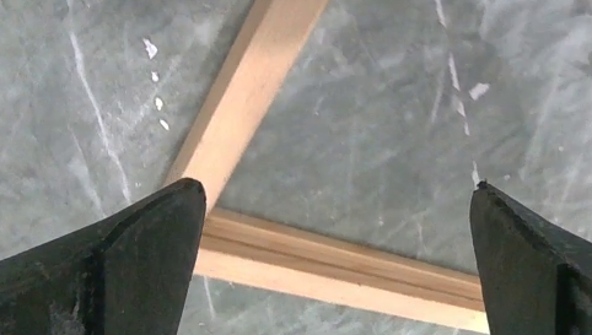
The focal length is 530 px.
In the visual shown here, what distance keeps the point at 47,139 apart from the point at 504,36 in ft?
0.575

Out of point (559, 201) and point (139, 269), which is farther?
point (559, 201)

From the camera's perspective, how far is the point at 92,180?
21.2 cm

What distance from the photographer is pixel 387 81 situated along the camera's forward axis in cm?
20.4

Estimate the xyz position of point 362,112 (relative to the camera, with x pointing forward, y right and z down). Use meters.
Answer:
(0.211, 0.027, -0.022)

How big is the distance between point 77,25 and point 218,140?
0.058 metres

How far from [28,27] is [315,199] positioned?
0.411 feet

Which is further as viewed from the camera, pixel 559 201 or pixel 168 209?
pixel 559 201

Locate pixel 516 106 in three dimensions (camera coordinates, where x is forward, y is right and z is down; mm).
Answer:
(220, 96, -27)

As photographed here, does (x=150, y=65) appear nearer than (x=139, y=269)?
No

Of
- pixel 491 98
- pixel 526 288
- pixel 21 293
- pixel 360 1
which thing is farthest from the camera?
pixel 491 98

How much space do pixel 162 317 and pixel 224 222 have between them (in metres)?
0.106

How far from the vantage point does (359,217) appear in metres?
0.245

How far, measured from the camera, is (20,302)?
74 millimetres

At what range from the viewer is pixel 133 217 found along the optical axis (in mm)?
113

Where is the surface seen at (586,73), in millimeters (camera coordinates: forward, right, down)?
(215, 126, -41)

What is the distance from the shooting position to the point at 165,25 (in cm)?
18.0

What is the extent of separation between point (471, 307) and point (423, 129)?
4.35 inches

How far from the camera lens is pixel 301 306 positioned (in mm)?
275

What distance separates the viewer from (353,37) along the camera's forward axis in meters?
0.191

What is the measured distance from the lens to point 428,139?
0.736 ft

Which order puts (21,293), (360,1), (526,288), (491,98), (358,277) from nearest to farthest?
(21,293) < (526,288) < (360,1) < (491,98) < (358,277)
